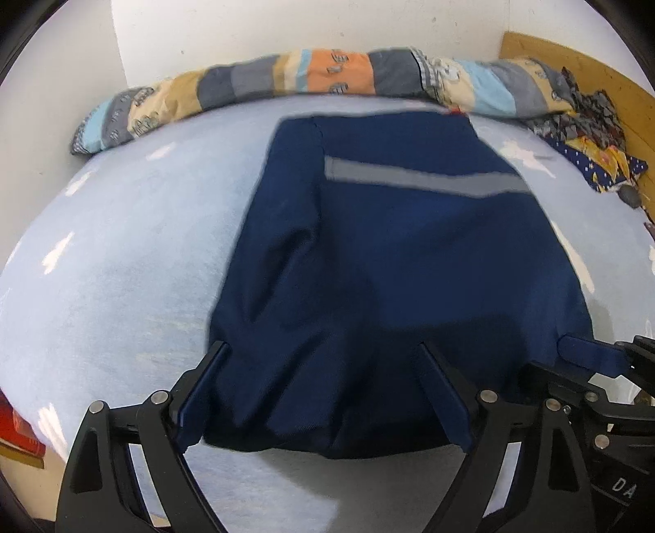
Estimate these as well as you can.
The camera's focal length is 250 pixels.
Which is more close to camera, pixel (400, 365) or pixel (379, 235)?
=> pixel (400, 365)
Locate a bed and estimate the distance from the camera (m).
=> (123, 254), 0.21 meters
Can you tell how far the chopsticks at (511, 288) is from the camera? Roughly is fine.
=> I don't see the chopsticks anywhere in the frame.
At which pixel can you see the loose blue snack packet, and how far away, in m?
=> I don't see any loose blue snack packet in this image.
